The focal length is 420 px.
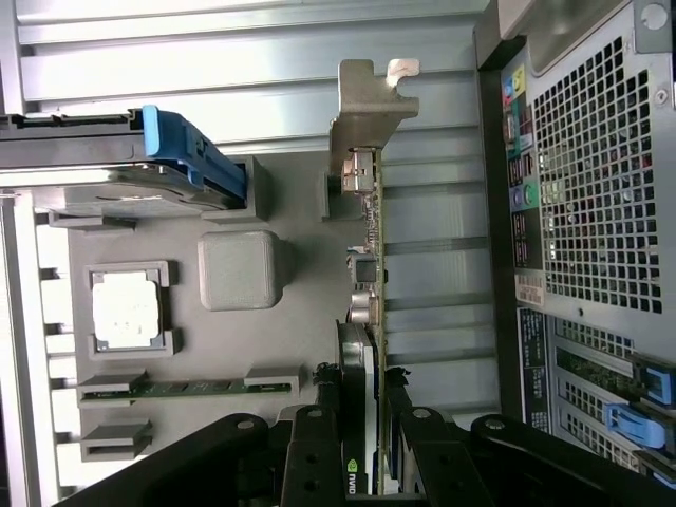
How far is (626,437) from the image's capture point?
7.17 inches

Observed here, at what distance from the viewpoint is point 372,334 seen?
0.15 m

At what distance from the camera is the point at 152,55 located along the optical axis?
0.962 ft

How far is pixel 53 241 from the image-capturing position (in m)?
0.29

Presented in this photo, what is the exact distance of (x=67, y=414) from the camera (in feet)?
0.98

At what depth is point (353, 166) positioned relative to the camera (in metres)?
0.15

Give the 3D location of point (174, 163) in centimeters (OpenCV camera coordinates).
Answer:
(-5.9, -3.5, 15.1)

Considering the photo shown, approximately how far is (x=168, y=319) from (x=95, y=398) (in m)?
0.07

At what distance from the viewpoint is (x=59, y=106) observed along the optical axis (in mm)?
296

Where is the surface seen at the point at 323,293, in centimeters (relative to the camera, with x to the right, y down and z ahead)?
(-0.9, 2.4, 29.2)

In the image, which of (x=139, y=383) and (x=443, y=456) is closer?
(x=443, y=456)

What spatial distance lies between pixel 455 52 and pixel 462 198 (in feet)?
0.34

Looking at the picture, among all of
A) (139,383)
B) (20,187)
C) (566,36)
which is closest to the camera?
(20,187)

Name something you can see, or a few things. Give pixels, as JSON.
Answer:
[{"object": "gpu", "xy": [371, 243]}]

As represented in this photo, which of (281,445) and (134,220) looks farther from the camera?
(134,220)

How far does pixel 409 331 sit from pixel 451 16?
0.23m

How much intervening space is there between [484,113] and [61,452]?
0.38 meters

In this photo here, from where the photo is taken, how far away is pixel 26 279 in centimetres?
29.6
